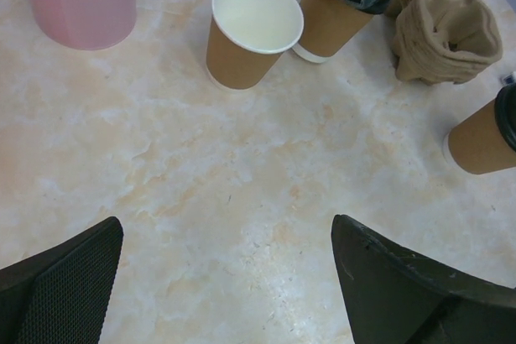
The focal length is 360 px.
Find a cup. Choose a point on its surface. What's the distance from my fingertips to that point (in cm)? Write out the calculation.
Where the fingertips would meet: pixel (226, 224), depth: about 14.9 cm
Cup: pixel (256, 22), depth: about 38.3 cm
Forward = object depth - fingertip depth = 38.3 - 14.9 = 23.4 cm
Right of the fingertips: about 3.1 cm
Down from the fingertips: about -18.3 cm
Distance = sqrt(forward^2 + right^2 + down^2) = sqrt(23.4^2 + 3.1^2 + (-18.3)^2) = 29.9 cm
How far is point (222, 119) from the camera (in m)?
0.391
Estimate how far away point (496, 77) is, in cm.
52.2
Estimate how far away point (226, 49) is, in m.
0.329
